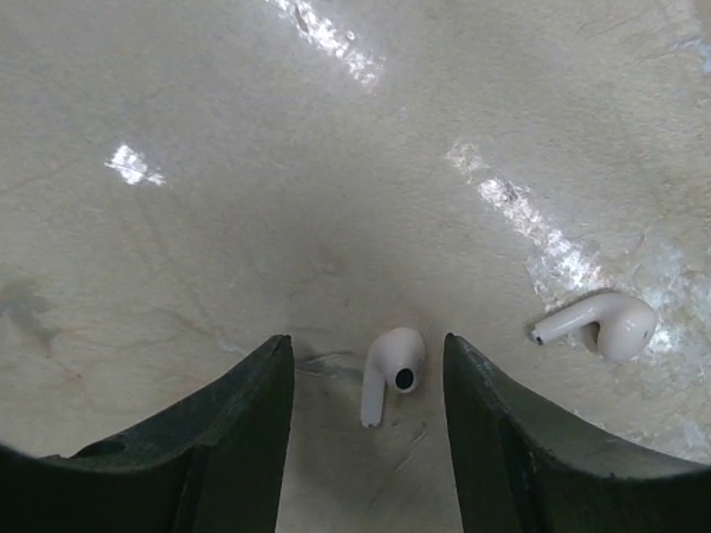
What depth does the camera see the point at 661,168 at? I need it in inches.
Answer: About 5.8 inches.
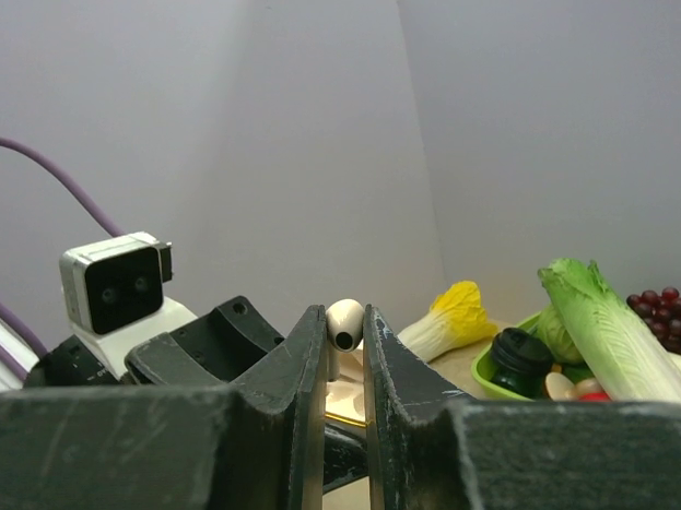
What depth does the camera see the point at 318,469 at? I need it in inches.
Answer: About 3.6 inches.
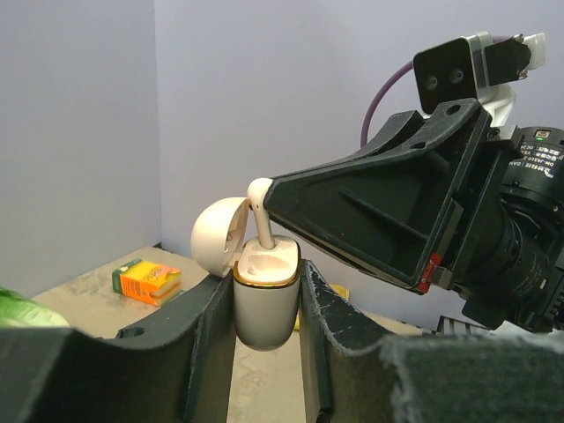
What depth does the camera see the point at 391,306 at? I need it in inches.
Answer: About 29.1 inches.
